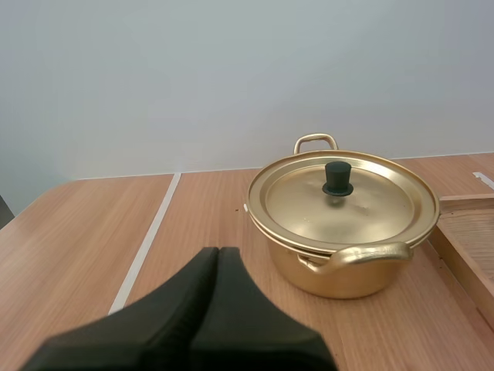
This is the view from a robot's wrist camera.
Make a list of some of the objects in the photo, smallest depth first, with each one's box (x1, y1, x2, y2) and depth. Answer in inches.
gold metal pot: [247, 134, 439, 298], 9.7 in
wooden tray: [429, 194, 494, 328], 12.0 in

